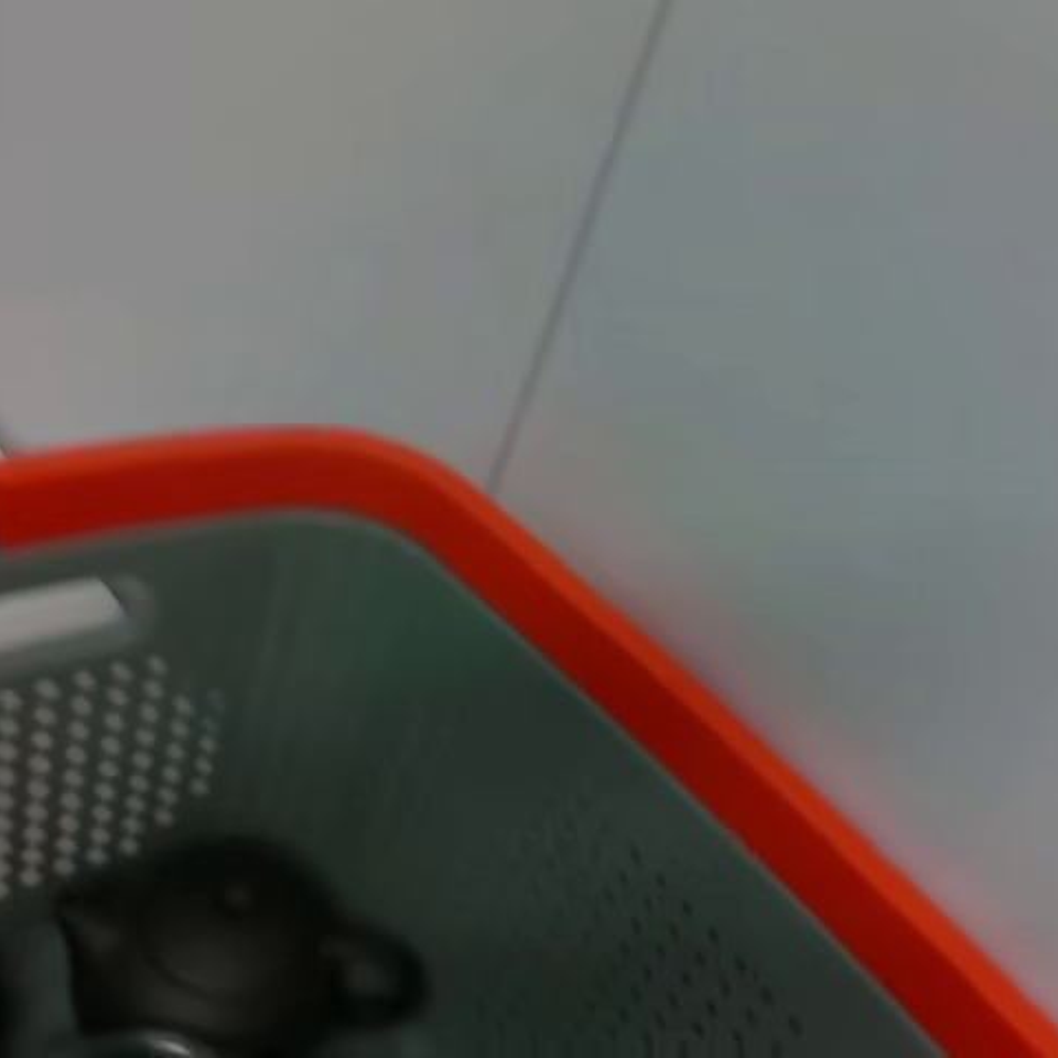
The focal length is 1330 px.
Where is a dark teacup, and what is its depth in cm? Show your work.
Pixel: (219, 951)
Edge pixels: (74, 986), (363, 923)
Span in pixels = sqrt((363 - 74)^2 + (986 - 923)^2) = 296 px
True span ≈ 9.1 cm
Depth = focal length * true span / span in pixels = 1330 * 9.1 / 296 = 40.9 cm
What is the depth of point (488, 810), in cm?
39.9
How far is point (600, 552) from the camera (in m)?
0.370
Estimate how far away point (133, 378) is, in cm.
52.2
